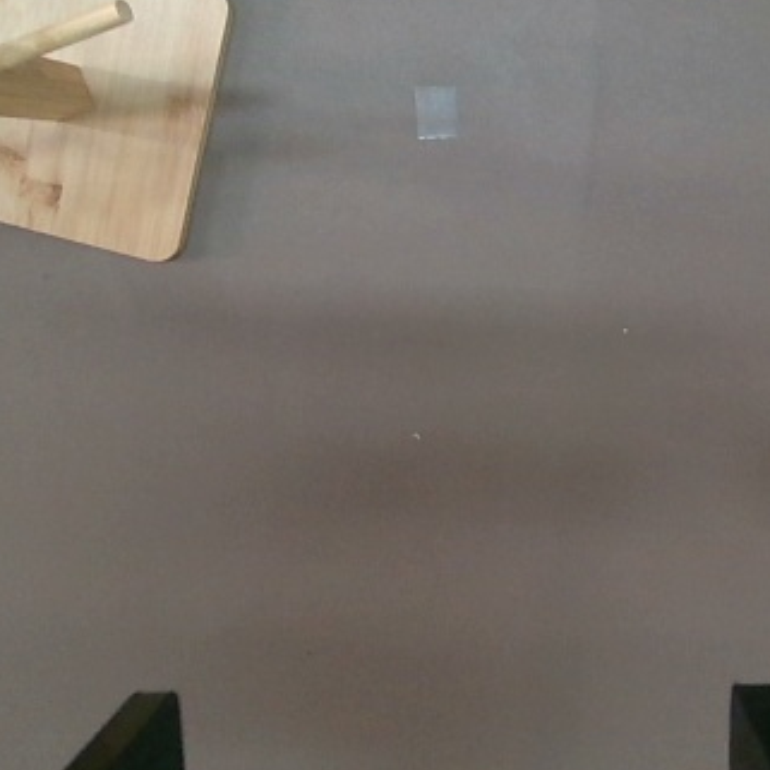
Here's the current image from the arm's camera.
- How far forward is the rack at (58, 87), measured from the fingertips along where the gripper points? No need to be exact.
- 326 mm
- How far left or right should I steer the arm to line up with the rack at (58, 87)? No need to be exact.
- left by 228 mm
- To aim straight at the rack at (58, 87), how far up or down in the gripper's own frame should the gripper travel? No need to be exact.
- up by 174 mm
